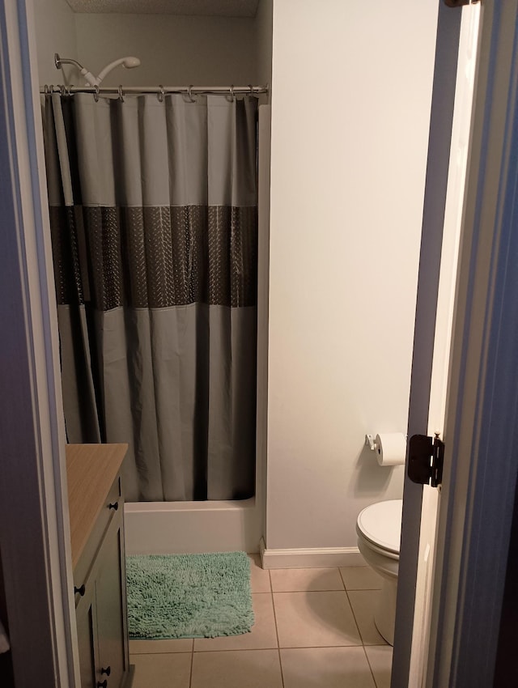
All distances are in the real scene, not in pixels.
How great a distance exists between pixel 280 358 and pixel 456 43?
1.59 m

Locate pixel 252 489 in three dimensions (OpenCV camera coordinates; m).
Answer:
(-0.03, 0.69, 2.83)

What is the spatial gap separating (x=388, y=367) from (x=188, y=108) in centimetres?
134

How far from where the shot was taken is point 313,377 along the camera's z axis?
8.29 ft

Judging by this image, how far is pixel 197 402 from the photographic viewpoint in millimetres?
2738

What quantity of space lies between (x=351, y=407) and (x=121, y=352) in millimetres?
1024

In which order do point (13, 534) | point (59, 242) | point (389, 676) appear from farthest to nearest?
1. point (59, 242)
2. point (389, 676)
3. point (13, 534)

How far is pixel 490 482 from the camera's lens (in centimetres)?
99

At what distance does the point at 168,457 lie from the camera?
107 inches

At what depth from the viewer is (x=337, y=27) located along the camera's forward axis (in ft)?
7.30

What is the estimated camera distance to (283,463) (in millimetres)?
2594

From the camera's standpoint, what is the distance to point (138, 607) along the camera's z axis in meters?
2.38

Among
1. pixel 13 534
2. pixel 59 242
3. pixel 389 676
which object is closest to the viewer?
pixel 13 534

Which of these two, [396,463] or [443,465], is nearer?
[443,465]

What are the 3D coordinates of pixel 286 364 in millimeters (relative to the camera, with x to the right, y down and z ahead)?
(116, 86, 2502)

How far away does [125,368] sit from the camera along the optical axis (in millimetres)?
2629

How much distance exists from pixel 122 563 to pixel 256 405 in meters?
1.03

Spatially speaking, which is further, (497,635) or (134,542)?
(134,542)

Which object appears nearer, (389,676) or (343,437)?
(389,676)

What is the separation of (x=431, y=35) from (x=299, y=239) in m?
0.91

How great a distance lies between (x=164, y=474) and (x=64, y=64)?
6.15 ft

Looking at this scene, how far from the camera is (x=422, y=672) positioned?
4.09ft

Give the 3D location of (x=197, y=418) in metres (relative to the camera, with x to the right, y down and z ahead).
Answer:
(-0.28, 0.34, 2.76)
